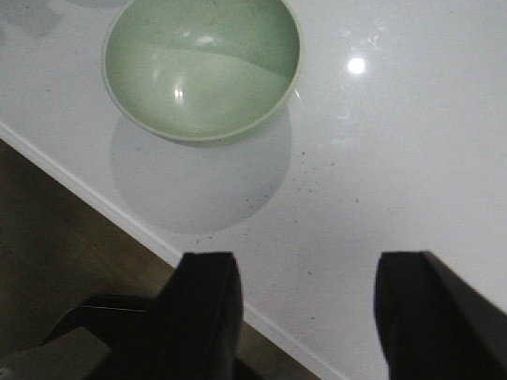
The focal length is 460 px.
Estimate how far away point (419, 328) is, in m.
0.085
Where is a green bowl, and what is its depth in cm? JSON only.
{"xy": [201, 62], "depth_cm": 36.1}
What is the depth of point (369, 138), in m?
0.355
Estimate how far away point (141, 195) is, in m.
0.339
